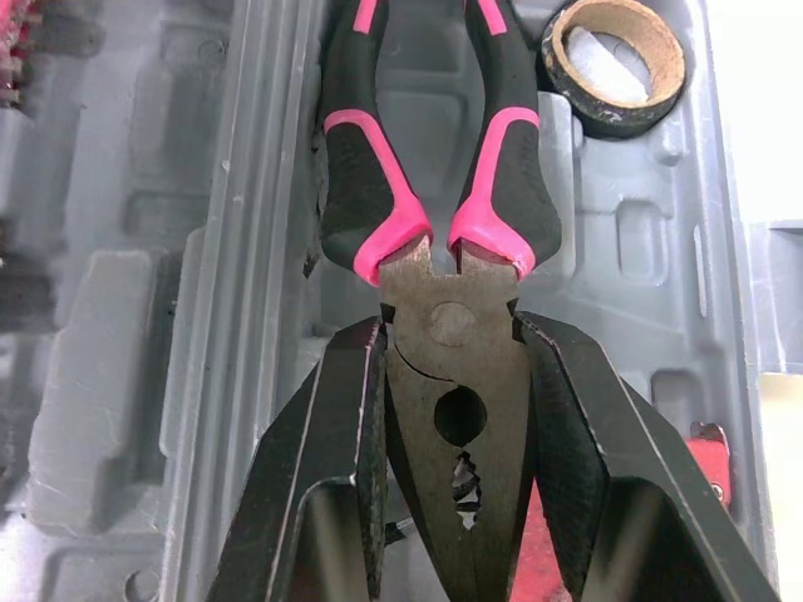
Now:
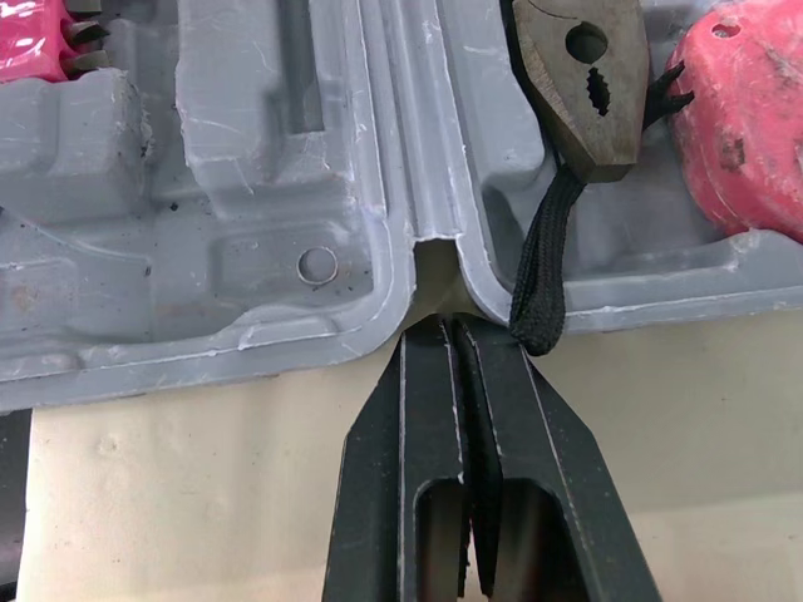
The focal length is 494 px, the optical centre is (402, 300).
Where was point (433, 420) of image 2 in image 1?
on the gripper
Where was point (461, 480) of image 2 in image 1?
on the gripper
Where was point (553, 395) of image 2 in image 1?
on the gripper
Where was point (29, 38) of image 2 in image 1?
out of view
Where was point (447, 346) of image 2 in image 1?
on the gripper
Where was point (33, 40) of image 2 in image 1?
out of view
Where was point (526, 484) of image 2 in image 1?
on the gripper
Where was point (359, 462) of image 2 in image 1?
on the gripper
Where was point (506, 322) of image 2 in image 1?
out of view
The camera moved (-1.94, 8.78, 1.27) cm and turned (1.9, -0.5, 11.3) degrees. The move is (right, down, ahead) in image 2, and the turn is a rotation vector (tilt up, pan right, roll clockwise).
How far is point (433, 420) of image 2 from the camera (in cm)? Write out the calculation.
Same point in image 1: it moves with the camera, so can't triangulate
Estimated depth: about 6.4 cm
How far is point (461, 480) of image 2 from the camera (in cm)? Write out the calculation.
Same point in image 1: it moves with the camera, so can't triangulate
Estimated depth: about 5.8 cm
